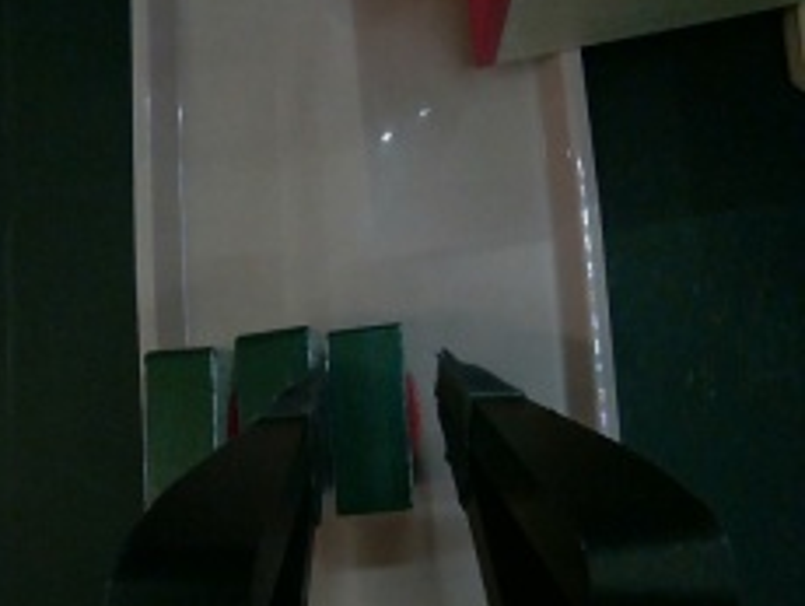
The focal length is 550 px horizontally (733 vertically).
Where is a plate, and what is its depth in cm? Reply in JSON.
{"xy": [295, 124], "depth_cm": 18.7}
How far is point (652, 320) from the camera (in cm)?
17.0
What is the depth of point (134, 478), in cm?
18.1
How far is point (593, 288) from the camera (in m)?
0.167
